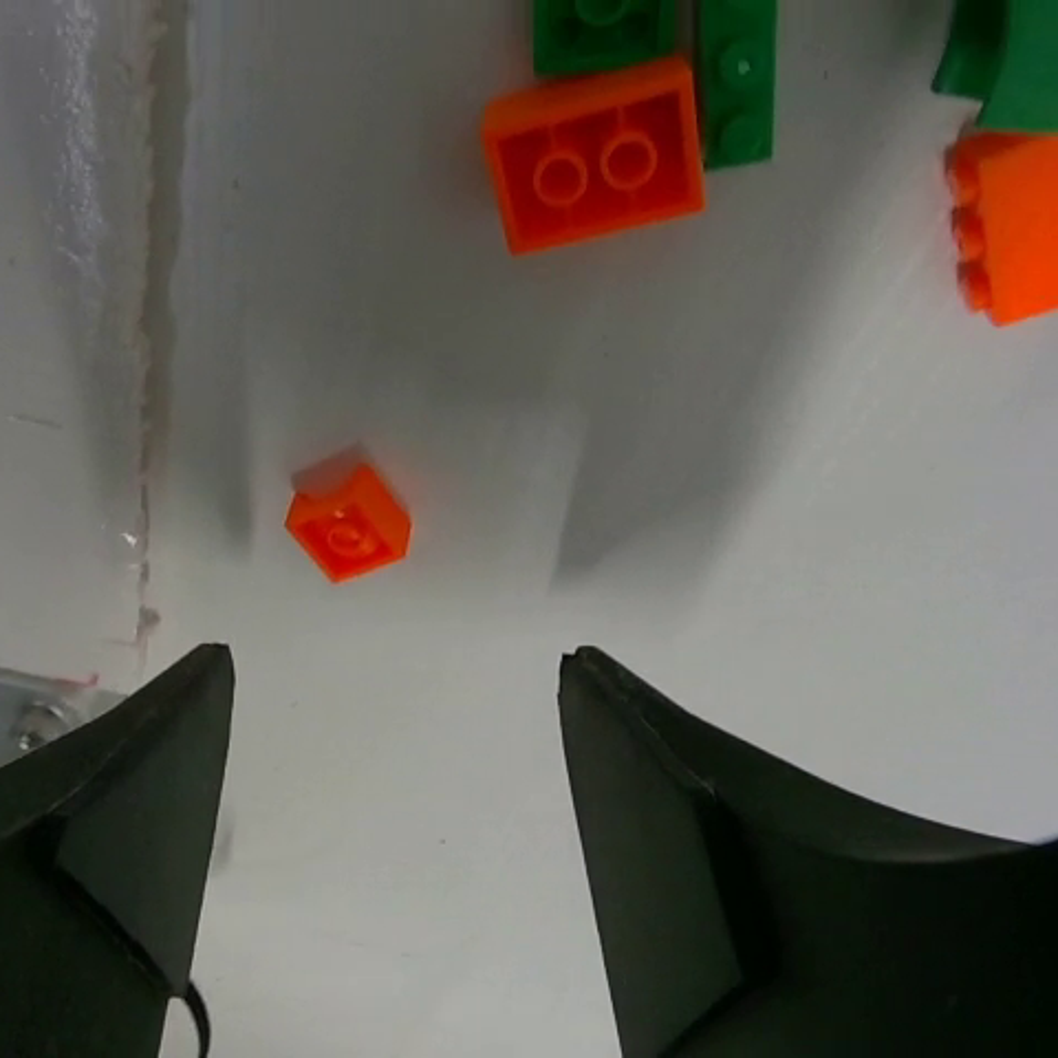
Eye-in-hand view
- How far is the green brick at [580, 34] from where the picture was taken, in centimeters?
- Roughly 10.1 centimeters.
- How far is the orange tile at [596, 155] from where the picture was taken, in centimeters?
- Roughly 10.1 centimeters.
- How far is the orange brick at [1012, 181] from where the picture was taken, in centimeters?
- Roughly 10.2 centimeters.
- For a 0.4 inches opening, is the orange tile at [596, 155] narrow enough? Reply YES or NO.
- NO
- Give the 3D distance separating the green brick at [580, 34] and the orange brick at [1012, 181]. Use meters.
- It comes to 0.054 meters.
